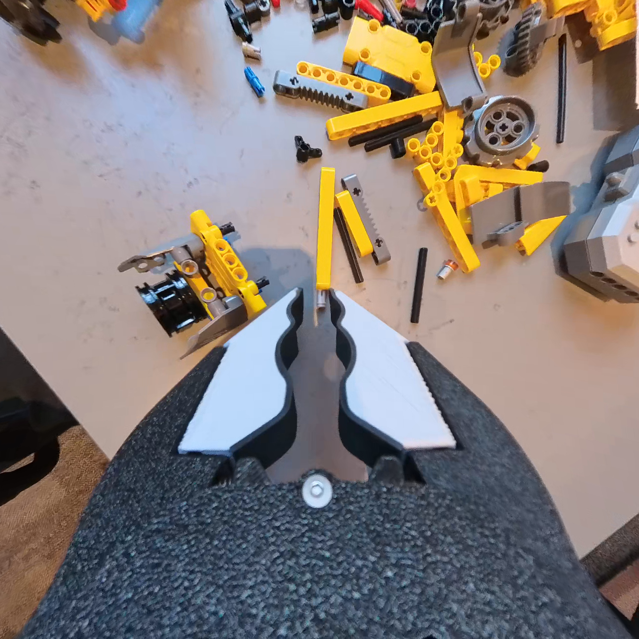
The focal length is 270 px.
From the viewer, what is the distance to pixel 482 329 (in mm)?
174

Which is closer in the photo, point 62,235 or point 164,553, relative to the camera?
point 164,553

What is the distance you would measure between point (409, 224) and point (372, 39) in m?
0.11

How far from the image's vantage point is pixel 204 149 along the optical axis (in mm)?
157

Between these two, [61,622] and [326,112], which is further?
[326,112]

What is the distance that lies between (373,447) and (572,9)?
267 millimetres

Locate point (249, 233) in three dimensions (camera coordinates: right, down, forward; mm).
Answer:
(-42, -52, 161)

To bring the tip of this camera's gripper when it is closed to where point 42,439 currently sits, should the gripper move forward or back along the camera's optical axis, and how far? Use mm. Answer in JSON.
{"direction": "forward", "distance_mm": 176}

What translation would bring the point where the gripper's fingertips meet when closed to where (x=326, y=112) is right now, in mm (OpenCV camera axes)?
(5, -110, 9)

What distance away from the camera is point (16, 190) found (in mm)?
150

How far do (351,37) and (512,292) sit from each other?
180mm

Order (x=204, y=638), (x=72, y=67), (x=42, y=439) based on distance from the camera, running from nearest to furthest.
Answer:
(x=204, y=638) < (x=72, y=67) < (x=42, y=439)

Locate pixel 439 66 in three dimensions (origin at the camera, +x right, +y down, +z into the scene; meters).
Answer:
(0.069, -0.146, 0.155)

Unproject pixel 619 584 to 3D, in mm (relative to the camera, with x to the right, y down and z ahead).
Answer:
(1036, 914, 925)

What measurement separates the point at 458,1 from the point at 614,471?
312 mm

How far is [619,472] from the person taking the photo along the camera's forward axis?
0.18 m

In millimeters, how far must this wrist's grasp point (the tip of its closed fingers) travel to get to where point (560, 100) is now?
197

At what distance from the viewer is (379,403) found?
0.243 feet

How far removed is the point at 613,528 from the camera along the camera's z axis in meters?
0.18

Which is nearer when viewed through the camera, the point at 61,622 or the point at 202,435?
the point at 61,622

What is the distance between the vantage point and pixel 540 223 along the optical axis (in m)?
0.17

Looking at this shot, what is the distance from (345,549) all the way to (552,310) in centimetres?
20.4

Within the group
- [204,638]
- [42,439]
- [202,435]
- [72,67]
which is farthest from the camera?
[42,439]

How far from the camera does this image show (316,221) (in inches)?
6.44

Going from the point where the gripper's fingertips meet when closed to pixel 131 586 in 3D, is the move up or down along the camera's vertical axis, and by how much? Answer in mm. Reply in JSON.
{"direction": "down", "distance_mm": 54}

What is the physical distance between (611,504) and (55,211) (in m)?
0.40

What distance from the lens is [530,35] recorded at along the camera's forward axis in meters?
0.15
